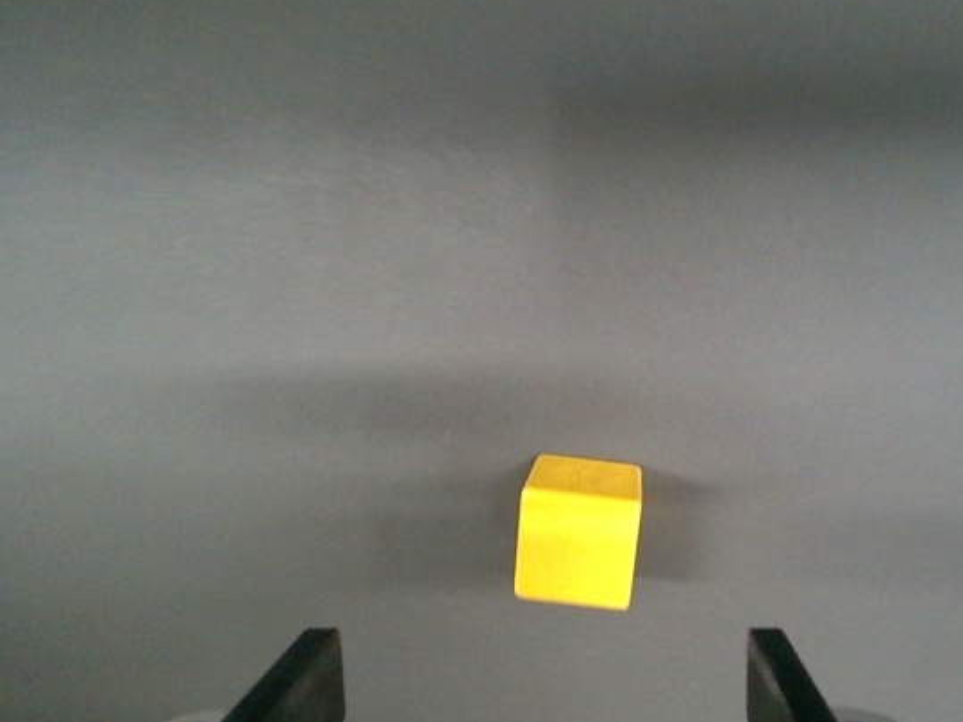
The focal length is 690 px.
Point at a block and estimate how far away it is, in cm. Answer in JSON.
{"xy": [581, 504], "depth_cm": 27.6}
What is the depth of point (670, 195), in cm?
29.7
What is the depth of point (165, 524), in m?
0.35
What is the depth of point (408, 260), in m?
0.31
